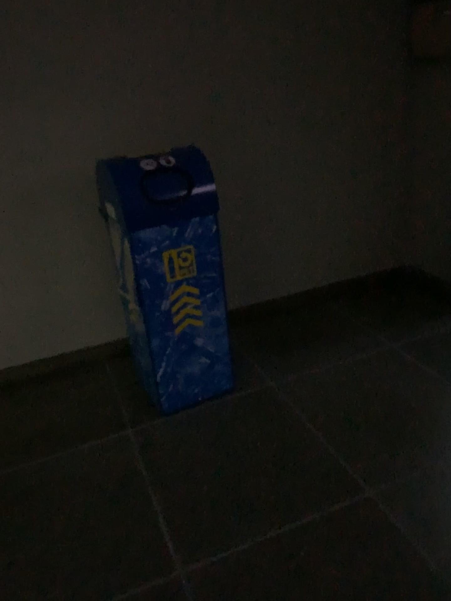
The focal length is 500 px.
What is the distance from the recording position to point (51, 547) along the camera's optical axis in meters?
1.63

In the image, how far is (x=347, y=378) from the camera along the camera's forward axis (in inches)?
91.7

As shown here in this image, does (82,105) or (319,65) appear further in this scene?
(319,65)

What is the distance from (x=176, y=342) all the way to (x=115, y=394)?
51 cm

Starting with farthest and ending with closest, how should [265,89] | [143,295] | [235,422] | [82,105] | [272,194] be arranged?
[272,194], [265,89], [82,105], [235,422], [143,295]

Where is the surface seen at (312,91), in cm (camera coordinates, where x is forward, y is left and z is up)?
(264, -46, 106)

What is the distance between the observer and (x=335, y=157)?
2830 millimetres

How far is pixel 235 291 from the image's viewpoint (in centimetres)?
290

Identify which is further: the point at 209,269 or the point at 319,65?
the point at 319,65

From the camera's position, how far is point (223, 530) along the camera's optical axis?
1625 millimetres

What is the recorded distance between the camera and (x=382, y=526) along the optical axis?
5.21 feet

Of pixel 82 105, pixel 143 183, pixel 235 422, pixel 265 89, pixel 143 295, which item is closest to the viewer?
pixel 143 183

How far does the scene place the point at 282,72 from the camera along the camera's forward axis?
255 centimetres

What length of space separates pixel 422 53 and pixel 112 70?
1637 millimetres

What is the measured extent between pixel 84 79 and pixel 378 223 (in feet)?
6.10

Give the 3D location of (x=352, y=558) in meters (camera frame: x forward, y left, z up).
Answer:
(1.50, -0.38, -0.79)

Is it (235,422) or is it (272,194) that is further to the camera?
(272,194)

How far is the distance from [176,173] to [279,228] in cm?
109

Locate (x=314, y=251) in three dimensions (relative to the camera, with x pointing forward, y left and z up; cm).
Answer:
(300, -54, 25)

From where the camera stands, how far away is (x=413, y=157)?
2.98 meters

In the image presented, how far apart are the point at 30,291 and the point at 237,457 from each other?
4.28ft

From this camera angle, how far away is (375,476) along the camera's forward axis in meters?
1.77

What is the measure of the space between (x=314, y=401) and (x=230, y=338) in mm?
693
